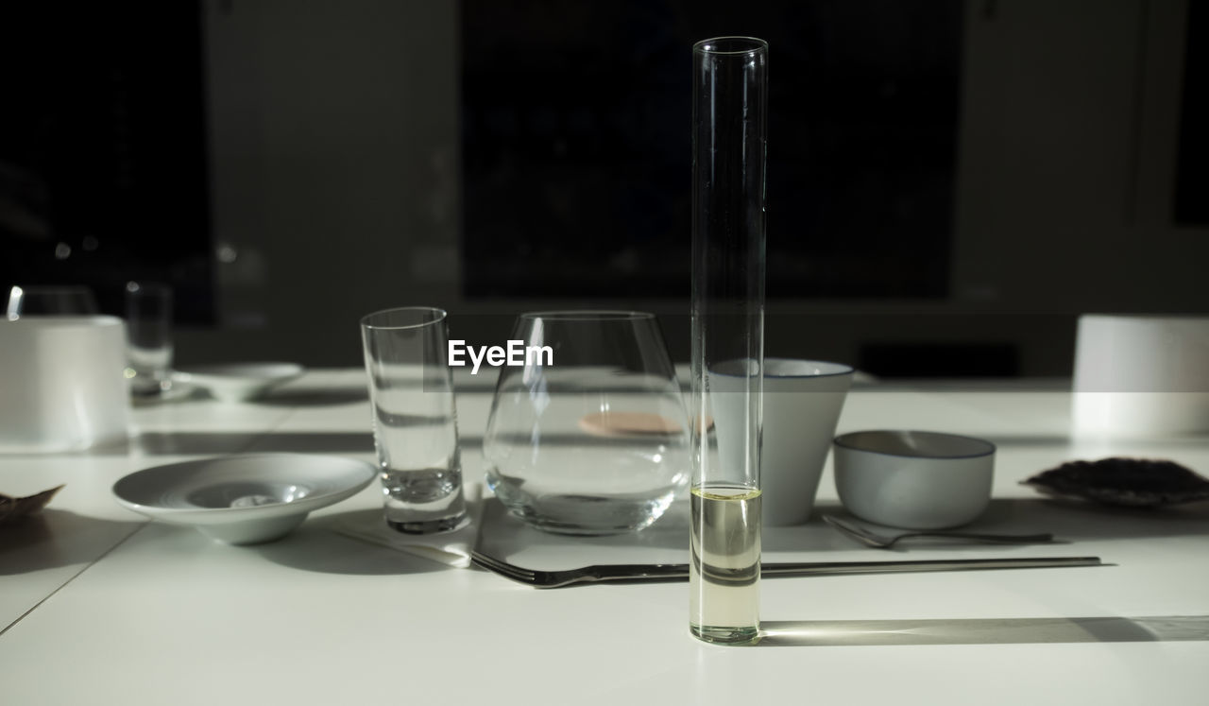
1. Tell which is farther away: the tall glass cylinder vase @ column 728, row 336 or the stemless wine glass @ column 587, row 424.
The stemless wine glass is deeper.
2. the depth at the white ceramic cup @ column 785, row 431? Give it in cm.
Depth: 53.2 centimeters.
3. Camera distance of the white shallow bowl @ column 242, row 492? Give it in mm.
Estimated at 559 millimeters.
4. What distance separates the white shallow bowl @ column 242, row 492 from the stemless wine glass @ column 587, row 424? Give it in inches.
My estimate is 6.5 inches.
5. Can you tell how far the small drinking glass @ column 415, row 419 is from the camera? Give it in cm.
Maybe 52.2 centimeters.
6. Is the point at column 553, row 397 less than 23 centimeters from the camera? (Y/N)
N
